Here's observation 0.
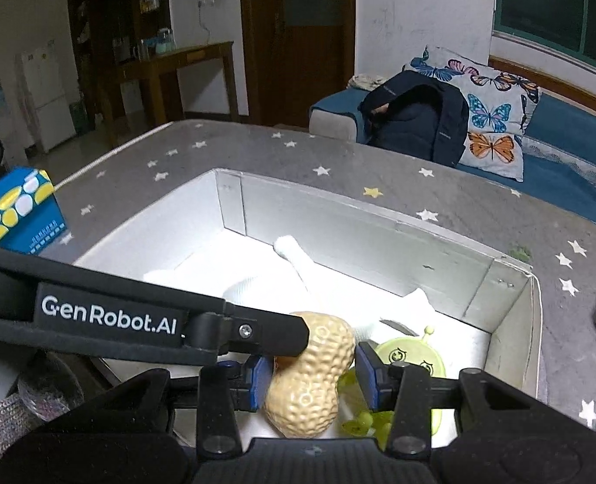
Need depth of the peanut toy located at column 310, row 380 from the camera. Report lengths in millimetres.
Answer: It's 127 mm away.
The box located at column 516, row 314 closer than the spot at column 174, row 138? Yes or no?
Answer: Yes.
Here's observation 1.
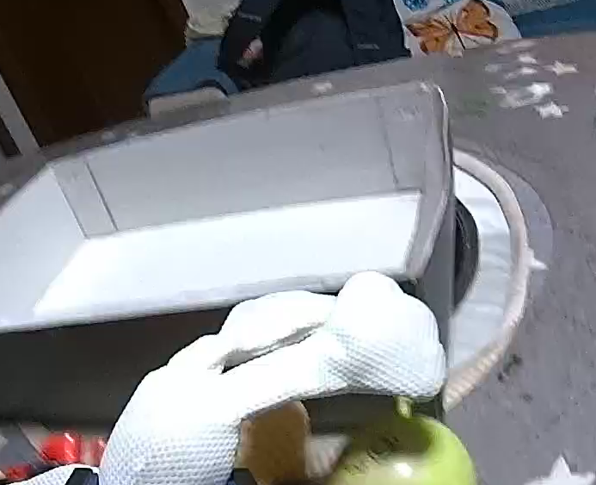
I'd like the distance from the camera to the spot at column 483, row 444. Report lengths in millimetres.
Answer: Its depth is about 219 mm.
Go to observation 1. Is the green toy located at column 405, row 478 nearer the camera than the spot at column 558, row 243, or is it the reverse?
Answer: It looks like the green toy located at column 405, row 478 is nearer.
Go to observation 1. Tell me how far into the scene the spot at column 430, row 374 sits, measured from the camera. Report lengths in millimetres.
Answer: I'd say 146 mm.
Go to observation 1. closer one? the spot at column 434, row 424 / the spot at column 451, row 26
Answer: the spot at column 434, row 424
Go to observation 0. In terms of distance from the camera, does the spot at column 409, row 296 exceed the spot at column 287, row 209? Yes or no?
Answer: No.
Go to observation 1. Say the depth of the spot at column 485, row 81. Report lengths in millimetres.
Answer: About 513 mm from the camera.
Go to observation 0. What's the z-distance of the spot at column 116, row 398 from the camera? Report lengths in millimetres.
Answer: About 67 mm from the camera.
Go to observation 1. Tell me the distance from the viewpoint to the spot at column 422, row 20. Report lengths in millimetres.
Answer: The camera is 1497 mm from the spot at column 422, row 20.
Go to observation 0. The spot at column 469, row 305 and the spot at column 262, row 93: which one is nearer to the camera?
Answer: Looks like the spot at column 469, row 305.
